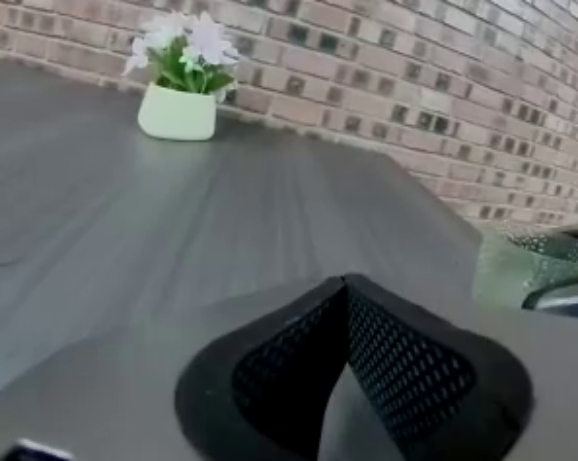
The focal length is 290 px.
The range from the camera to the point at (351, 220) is 36 cm.
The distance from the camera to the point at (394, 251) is 32 cm.
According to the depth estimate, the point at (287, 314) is 9 cm from the camera.
